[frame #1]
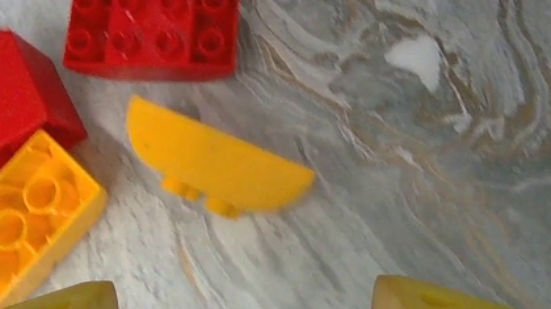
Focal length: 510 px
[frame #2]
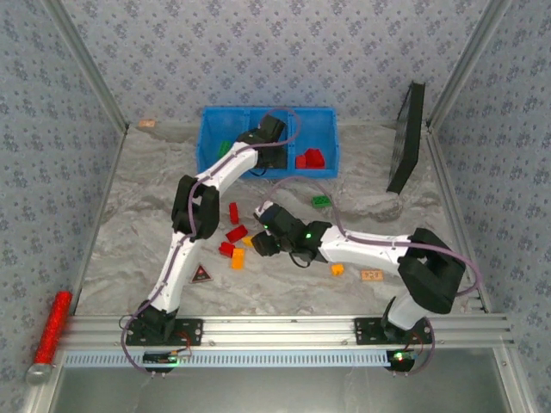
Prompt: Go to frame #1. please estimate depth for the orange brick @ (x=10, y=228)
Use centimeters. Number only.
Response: 17.3

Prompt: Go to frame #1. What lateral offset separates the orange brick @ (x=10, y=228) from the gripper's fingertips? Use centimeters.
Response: 7.9 to the left

